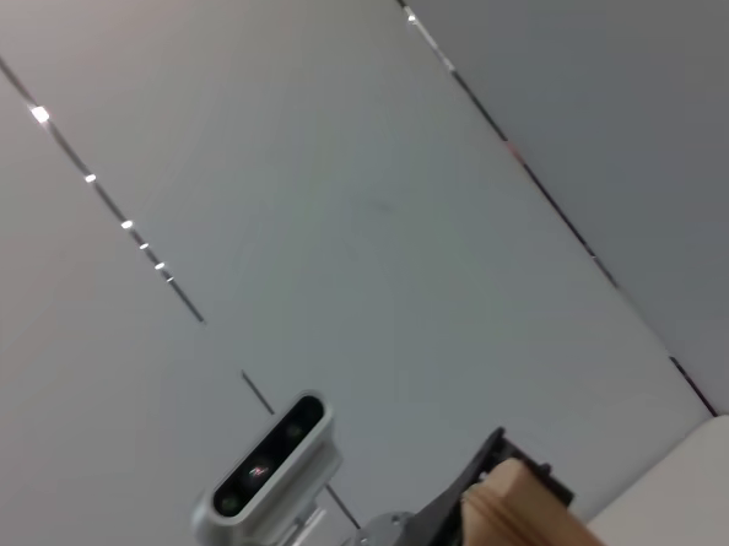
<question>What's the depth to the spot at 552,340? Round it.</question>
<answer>Approximately 34 inches.</answer>
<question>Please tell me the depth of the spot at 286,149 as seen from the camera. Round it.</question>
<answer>Approximately 33 inches.</answer>
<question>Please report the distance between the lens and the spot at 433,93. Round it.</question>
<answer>Maybe 34 inches.</answer>
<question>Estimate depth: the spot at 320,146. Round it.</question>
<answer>Roughly 33 inches from the viewpoint.</answer>
